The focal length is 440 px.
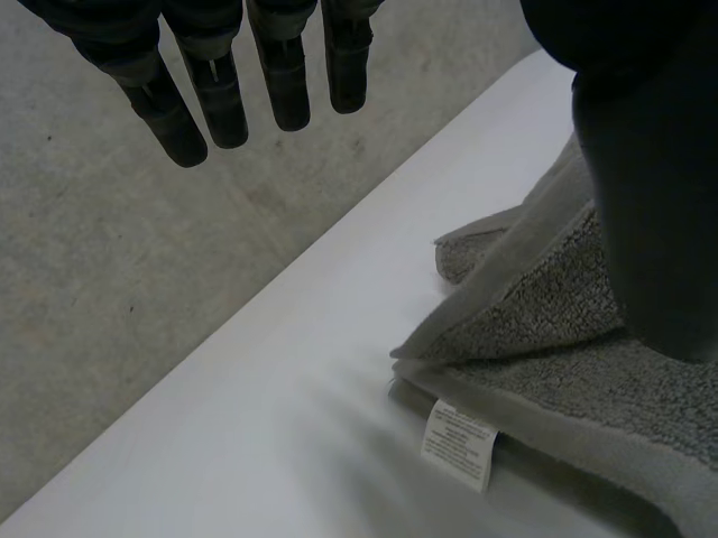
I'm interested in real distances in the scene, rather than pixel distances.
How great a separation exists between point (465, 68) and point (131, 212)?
63.9 centimetres

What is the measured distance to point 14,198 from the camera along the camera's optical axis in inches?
20.21

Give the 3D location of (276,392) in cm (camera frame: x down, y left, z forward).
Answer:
(12.0, 8.3, 43.9)

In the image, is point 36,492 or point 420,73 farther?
point 420,73

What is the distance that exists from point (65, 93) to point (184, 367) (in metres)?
0.372

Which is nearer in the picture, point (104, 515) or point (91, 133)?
point (104, 515)

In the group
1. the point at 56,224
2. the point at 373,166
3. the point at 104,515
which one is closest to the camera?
the point at 104,515

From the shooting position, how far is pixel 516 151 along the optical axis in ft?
1.892

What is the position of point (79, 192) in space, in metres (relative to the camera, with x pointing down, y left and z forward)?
(-0.101, 0.350, 0.545)

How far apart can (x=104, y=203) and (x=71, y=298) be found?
128mm

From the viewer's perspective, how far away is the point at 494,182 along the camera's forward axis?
549 millimetres

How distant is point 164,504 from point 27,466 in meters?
0.282

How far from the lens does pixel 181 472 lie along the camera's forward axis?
16.46 inches

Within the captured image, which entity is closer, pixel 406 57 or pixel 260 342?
pixel 260 342

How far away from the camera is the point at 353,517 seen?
0.950 feet

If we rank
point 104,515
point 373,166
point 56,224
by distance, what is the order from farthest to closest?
point 373,166 → point 56,224 → point 104,515

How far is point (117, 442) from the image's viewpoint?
53.4 centimetres

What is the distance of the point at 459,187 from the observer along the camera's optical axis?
585 millimetres

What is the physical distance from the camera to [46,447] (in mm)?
550

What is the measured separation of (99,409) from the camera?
0.575 m

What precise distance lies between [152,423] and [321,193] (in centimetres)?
40.4

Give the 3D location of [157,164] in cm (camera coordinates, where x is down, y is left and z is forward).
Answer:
(-14.5, 27.1, 58.5)

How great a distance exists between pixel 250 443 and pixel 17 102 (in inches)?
18.73
